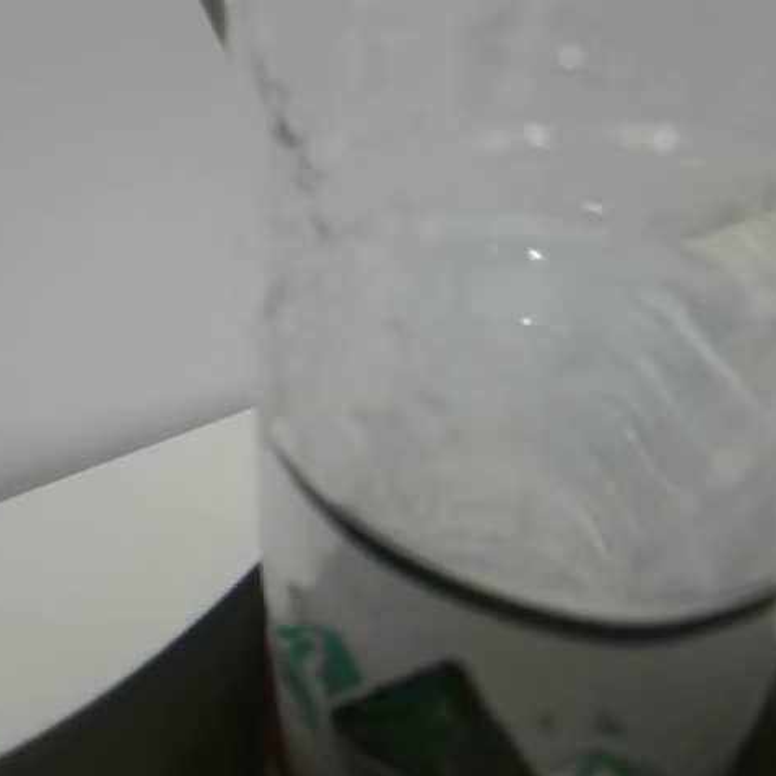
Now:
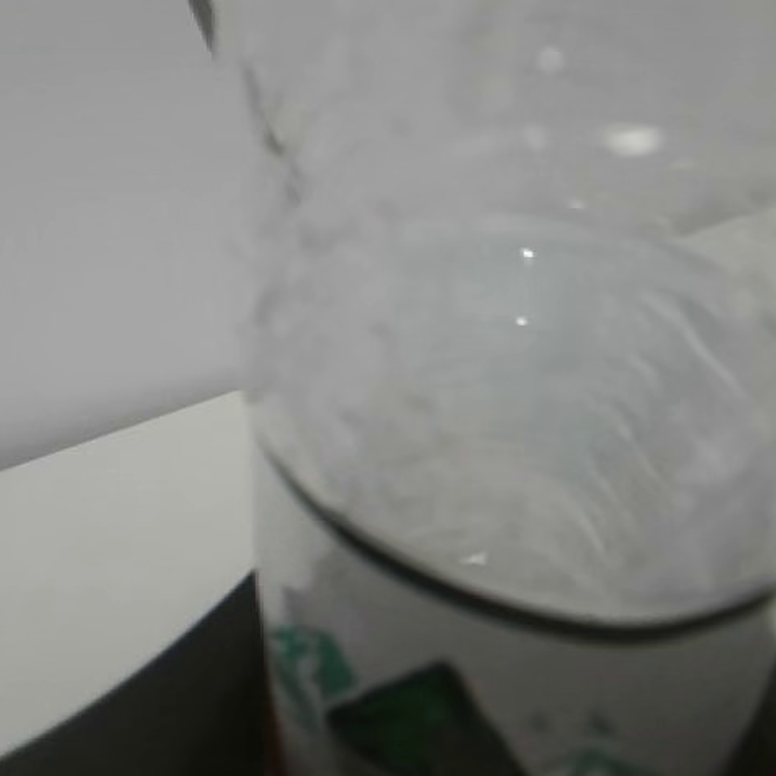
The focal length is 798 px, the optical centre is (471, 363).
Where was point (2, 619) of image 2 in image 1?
[53, 627]
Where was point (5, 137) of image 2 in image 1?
[41, 170]
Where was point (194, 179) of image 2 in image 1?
[220, 203]
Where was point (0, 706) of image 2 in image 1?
[56, 711]
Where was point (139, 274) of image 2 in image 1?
[169, 293]
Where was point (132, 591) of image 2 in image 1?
[175, 598]
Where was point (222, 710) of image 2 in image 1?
on the gripper
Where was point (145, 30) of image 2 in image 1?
[171, 64]
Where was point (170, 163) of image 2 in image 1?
[196, 188]
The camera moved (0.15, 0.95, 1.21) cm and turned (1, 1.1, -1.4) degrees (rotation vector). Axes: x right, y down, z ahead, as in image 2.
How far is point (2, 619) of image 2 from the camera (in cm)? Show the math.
Match in image 1: (53, 627)
Lens distortion: small
With the camera's turn undone = (53, 627) rotated by (-1, -1.1, 1.4) degrees = (24, 635)
Parallax in x = 24 - 2 = 22 px
Pixels from centre = 24 - 471 = -447 px
Depth = (focal length × move right - pixels from centre × move ahead) / parallax = (798 × 0.15 - (-447) × 1.21) / 22 = (119.7 - (-540.87)) / 22 = 660.57 / 22 = 30.0 cm
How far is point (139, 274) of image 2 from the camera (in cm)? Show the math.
Match in image 1: (169, 293)
Lens distortion: small
With the camera's turn undone = (169, 293) rotated by (-1, -1.1, 1.4) degrees = (153, 299)
Parallax in y = 299 - 274 = 25 px
Pixels from centre = 299 - 363 = -64 px
Depth = (focal length × move down - pixels from centre × move ahead) / parallax = (798 × 0.95 - (-64) × 1.21) / 25 = (758.1 - (-77.44)) / 25 = 835.54 / 25 = 33.4 cm
